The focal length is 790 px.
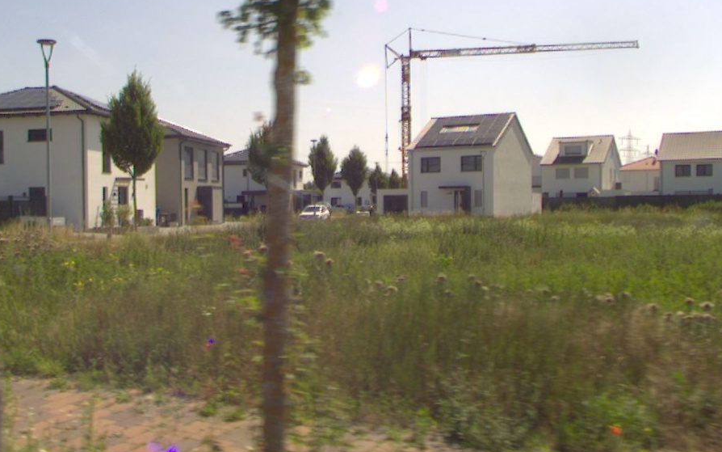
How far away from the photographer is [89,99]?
43.4 metres

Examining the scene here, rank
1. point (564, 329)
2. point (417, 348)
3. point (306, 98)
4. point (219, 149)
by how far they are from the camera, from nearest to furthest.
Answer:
1. point (306, 98)
2. point (564, 329)
3. point (417, 348)
4. point (219, 149)

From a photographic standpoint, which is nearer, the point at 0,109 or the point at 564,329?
the point at 564,329

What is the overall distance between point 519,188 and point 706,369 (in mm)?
71723

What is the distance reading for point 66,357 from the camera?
6.77 m

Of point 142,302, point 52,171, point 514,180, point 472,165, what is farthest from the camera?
point 514,180

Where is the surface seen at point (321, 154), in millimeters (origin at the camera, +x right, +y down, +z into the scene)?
(-2995, -5108, 58601)

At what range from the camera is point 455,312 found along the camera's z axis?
599 cm

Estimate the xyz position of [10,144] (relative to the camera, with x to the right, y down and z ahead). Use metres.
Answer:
(-18.92, -4.25, 40.91)

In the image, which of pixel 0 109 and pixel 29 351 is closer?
pixel 29 351

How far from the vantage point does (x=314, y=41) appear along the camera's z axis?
2736mm

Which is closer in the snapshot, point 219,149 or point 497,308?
point 497,308

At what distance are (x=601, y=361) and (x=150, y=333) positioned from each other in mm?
3490

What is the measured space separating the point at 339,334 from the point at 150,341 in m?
1.61

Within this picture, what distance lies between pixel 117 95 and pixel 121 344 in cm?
2152

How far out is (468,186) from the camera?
69266 millimetres

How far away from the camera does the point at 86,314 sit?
22.8ft

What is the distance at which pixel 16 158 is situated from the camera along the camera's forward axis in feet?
134

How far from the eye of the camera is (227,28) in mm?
2364

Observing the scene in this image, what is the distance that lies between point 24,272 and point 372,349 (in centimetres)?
509

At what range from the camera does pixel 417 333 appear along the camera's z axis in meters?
5.84

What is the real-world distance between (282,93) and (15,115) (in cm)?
4215

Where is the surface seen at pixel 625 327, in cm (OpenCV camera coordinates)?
(175, 65, 560)
